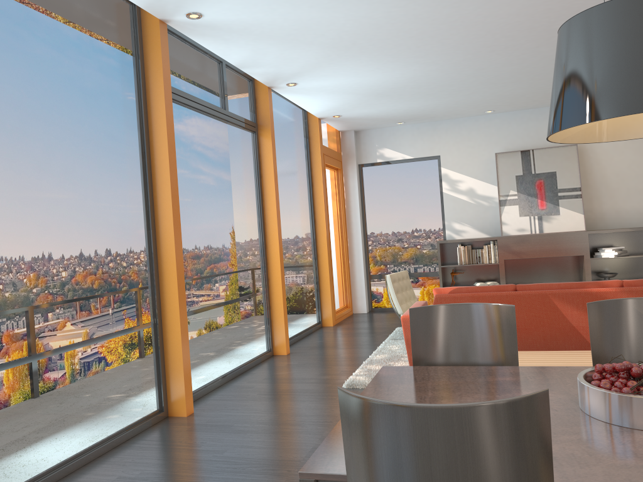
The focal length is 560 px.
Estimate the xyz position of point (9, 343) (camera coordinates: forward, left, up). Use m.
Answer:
(3.08, 1.73, -0.59)

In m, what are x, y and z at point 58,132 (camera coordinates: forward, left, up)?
(3.55, 1.67, 0.66)

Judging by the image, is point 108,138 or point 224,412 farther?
point 224,412

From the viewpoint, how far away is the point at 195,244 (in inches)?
200

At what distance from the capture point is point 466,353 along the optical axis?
2.63m

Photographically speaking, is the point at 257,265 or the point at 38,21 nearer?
the point at 38,21

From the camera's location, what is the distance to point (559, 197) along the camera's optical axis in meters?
8.48

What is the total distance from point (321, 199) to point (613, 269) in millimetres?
4524

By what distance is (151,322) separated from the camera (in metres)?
4.35

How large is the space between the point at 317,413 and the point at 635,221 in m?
6.55

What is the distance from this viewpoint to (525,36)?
213 inches

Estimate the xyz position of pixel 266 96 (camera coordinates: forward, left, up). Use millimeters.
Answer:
(6517, 643, 1637)

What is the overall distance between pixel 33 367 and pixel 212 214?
2.47 m

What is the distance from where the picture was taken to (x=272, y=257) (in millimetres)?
6530

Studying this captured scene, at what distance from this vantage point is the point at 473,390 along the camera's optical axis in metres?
2.11

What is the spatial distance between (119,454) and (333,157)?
623 centimetres

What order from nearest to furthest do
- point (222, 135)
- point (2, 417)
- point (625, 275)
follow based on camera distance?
point (2, 417)
point (222, 135)
point (625, 275)

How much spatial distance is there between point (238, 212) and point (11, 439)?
11.0 feet

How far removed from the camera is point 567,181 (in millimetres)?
8481

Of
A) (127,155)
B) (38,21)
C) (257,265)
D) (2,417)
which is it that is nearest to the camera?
(2,417)

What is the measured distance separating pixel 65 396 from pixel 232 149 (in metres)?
3.20

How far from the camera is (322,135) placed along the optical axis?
29.2 feet
